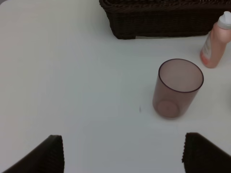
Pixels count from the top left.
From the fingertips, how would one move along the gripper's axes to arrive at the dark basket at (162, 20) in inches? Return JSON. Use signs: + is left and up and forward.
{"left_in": -3.8, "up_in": 1.0, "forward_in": 15.6}
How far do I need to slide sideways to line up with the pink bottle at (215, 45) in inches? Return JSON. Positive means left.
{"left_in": -7.5}
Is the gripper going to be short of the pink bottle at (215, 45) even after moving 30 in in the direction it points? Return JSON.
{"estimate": false}
